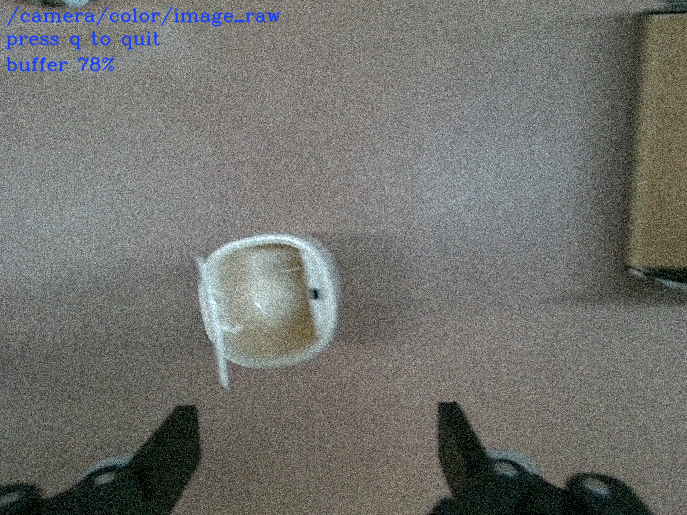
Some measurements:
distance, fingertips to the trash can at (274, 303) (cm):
30.2
